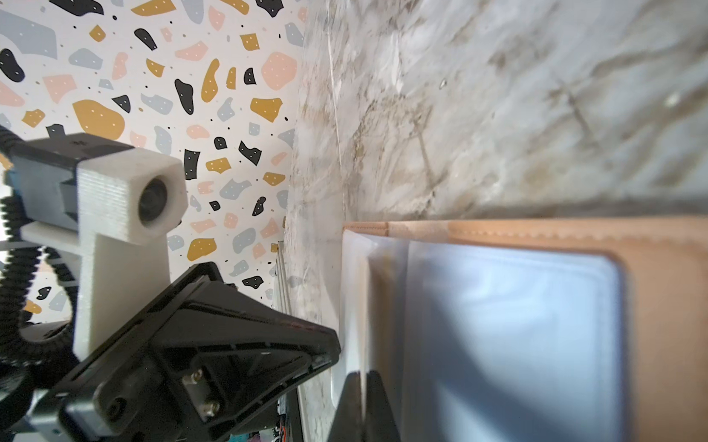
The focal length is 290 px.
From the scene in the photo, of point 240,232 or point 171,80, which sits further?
point 240,232

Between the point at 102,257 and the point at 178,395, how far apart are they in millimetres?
65

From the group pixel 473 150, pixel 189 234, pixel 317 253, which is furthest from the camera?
pixel 189 234

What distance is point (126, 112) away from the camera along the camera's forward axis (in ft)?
1.58

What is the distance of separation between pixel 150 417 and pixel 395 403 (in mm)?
108

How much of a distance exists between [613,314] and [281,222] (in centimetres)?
60.4

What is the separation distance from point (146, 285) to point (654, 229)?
0.591ft

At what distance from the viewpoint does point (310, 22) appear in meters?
0.39

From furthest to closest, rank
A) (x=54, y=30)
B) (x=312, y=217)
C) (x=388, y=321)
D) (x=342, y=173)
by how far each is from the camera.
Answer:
(x=54, y=30)
(x=312, y=217)
(x=342, y=173)
(x=388, y=321)

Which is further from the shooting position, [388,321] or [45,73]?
[45,73]

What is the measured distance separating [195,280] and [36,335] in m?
0.07

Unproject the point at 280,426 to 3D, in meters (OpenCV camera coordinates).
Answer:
(-0.086, 0.226, 0.338)

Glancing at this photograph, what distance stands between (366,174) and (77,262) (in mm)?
142

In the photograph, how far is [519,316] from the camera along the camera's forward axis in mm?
63

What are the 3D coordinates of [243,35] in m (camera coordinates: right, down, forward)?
(-0.182, -0.285, 0.481)

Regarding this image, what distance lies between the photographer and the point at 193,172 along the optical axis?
539 mm

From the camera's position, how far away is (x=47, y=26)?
0.42 meters

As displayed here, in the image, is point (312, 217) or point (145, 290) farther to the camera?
point (312, 217)

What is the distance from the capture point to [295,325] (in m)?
0.14

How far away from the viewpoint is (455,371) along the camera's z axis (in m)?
0.08

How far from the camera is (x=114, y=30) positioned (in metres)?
0.44

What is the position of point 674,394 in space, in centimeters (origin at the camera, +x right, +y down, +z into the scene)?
(4.6, 2.3, 3.9)

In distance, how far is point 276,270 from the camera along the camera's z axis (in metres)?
0.65
